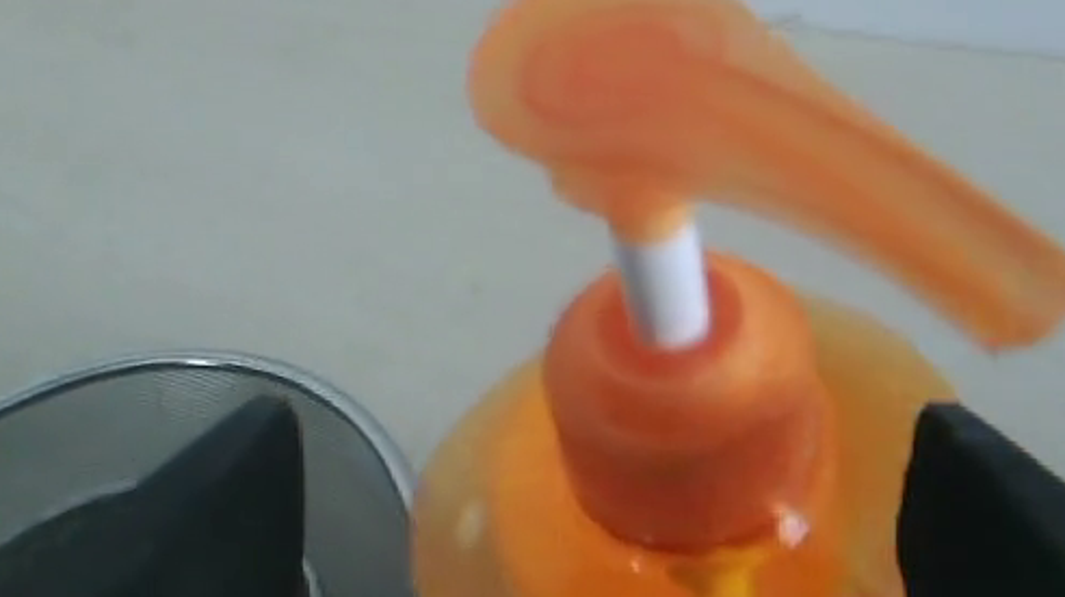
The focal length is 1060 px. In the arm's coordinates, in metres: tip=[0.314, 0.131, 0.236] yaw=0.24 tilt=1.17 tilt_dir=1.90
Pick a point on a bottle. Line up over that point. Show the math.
Bottle: at (656, 569)
Spot straight below the gripper: (646, 571)
Error right in the image ≈ 0.001 m
Error up in the image ≈ 0.004 m
Image right, in the arm's axes = (cos(yaw), sin(yaw)) = (cos(0.24), sin(0.24)) = (0.971, 0.238)
Image up, in the arm's axes = (-sin(yaw), cos(yaw)) = (-0.238, 0.971)
Move = error right · image right + error up · image up = 0.001 · (0.971, 0.238) + 0.004 · (-0.238, 0.971) = (0.000, 0.004) m
Goal = tip + move = (0.314, 0.131) + (0.000, 0.004) = (0.314, 0.135) m
Distance to move = √(0.000² + 0.004²) = 0.004 m
Lined up to begin with (within 0.02 m)? 0.004 < 0.02, so yes
